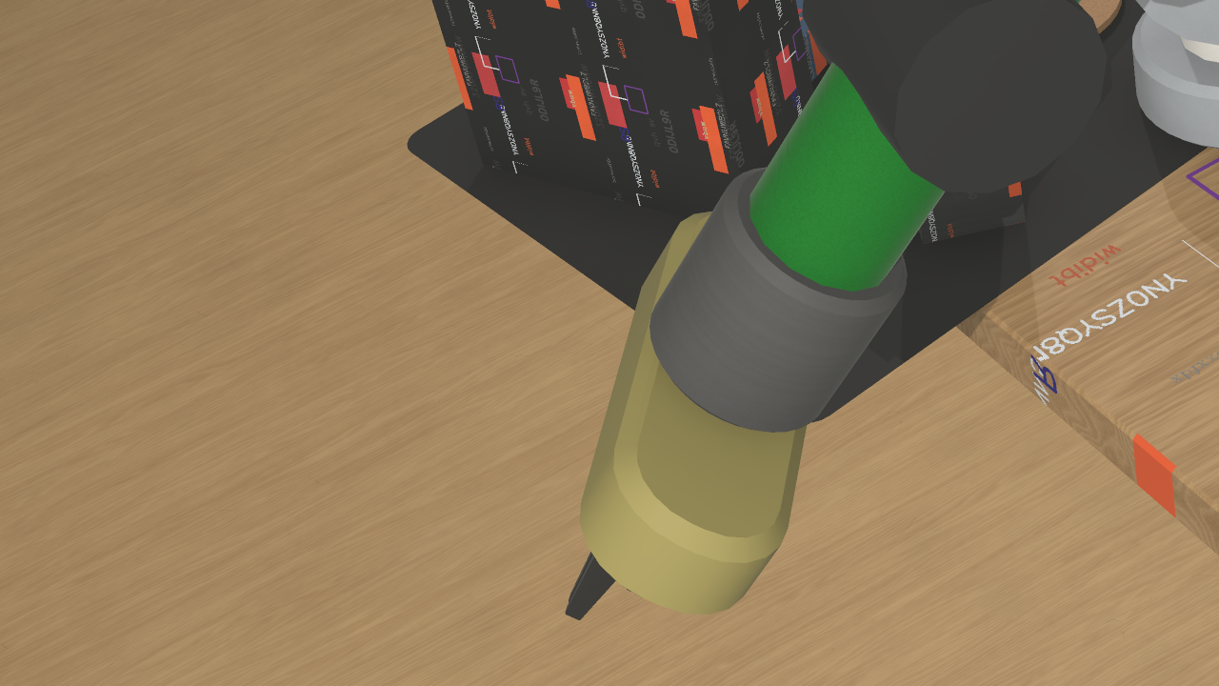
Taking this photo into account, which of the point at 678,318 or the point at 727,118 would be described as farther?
the point at 727,118

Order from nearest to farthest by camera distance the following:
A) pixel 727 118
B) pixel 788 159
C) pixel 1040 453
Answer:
pixel 788 159
pixel 727 118
pixel 1040 453

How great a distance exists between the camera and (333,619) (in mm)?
2013

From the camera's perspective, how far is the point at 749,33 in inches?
42.36

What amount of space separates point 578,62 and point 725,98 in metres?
0.080

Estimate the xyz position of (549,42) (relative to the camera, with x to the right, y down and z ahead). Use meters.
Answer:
(-0.027, -0.138, 1.117)

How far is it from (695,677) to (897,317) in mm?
866

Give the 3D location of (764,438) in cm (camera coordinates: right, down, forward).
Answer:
(4.2, 2.6, 65.9)

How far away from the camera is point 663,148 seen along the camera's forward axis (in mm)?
1119

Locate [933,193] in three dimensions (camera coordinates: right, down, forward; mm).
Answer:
(82, -37, 611)

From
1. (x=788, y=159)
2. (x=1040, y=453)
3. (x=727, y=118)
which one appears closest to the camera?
(x=788, y=159)

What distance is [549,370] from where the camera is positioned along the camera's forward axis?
219.1 centimetres

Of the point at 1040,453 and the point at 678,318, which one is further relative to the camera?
the point at 1040,453

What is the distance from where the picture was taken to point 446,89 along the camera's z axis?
2565mm

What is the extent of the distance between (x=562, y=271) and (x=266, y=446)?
32.6 cm

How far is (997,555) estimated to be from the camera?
1.909 metres

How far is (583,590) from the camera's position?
0.734m

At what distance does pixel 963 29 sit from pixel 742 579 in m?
0.162

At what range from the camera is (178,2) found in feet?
9.244

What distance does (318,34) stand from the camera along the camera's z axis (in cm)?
269.9

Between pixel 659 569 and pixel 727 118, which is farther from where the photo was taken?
pixel 727 118

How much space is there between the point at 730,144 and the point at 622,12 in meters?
0.076

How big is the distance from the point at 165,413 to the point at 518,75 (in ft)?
3.903
